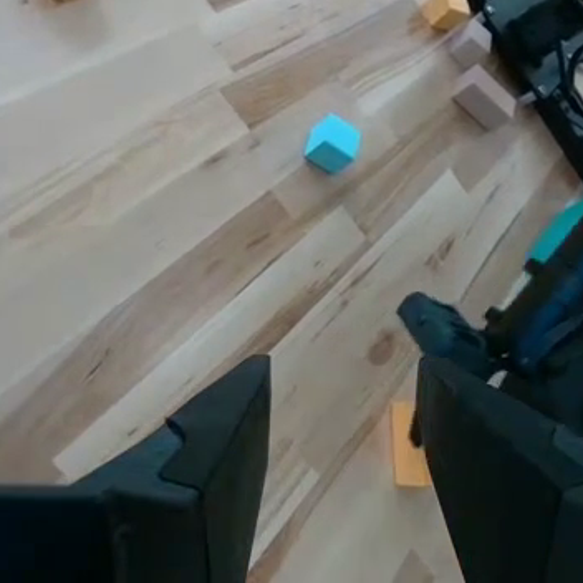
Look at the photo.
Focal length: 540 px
The camera's distance to the orange block located at <408, 457> comes out to 40.9 centimetres.
Looking down the gripper's axis, the fingertips are behind the teal block located at <335, 138> by 33.6 centimetres.
Relative to the end effector, the orange block located at <408, 457> falls on the right.
